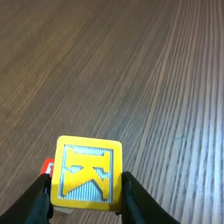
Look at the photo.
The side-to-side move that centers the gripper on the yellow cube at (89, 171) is 2 mm right.
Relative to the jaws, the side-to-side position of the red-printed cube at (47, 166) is 28 mm left.
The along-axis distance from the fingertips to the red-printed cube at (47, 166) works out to 46 mm.
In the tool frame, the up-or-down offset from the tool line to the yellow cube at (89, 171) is 11 mm up.
